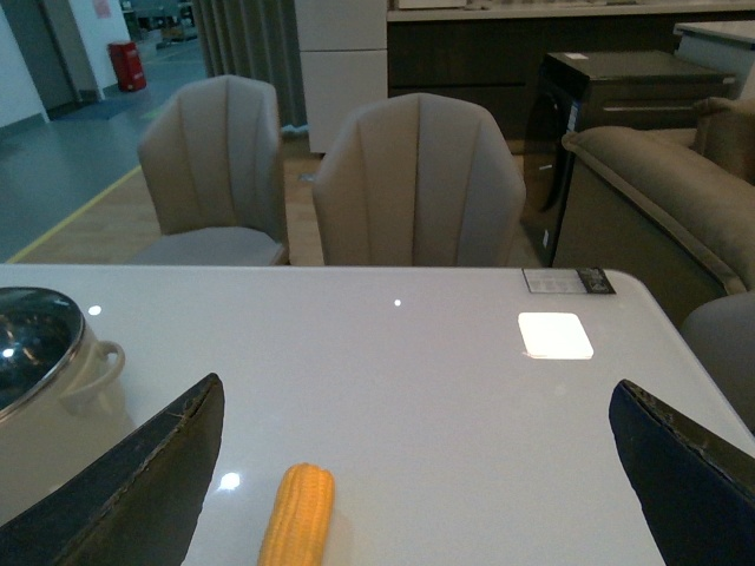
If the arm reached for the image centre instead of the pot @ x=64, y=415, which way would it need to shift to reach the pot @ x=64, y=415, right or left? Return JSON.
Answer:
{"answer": "left"}
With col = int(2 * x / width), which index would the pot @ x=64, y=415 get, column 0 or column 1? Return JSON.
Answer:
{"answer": "column 0"}
